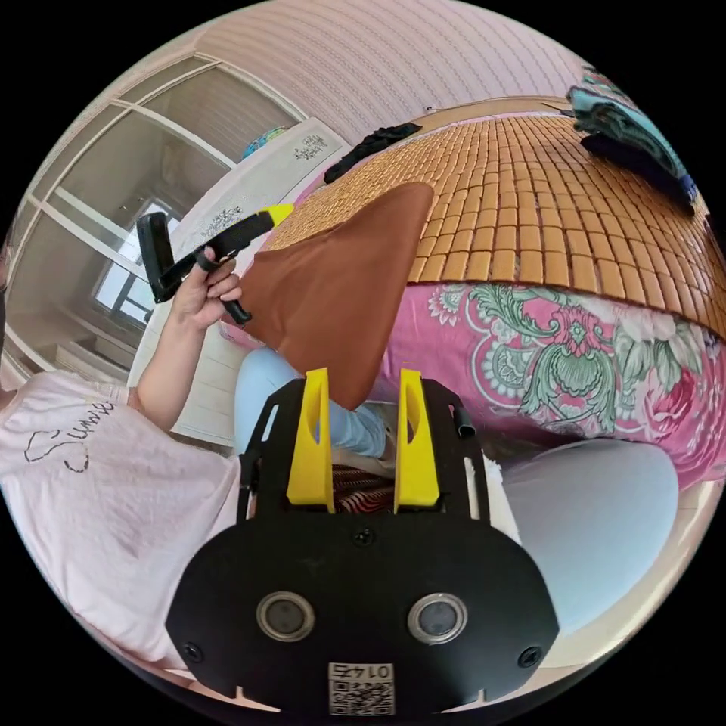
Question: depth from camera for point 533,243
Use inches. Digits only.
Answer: 5.8

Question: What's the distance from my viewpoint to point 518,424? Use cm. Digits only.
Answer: 16.6

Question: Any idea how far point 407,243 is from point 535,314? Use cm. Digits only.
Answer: 17.4

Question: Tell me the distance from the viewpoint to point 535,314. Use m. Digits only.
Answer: 0.139

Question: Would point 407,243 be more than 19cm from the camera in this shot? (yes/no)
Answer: yes

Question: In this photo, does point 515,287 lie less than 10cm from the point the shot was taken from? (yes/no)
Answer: no

